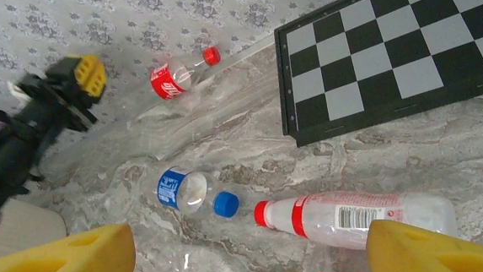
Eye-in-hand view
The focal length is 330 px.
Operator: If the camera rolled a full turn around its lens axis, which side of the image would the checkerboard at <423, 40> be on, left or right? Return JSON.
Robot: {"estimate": "right"}
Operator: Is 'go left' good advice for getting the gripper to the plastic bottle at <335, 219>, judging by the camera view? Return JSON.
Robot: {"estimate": "no"}
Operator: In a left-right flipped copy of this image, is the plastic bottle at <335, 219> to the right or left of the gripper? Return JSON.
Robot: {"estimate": "left"}
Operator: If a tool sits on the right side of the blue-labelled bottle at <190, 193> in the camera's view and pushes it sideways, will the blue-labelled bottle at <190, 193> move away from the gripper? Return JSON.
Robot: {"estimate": "yes"}
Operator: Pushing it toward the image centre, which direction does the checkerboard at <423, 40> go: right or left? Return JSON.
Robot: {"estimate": "left"}
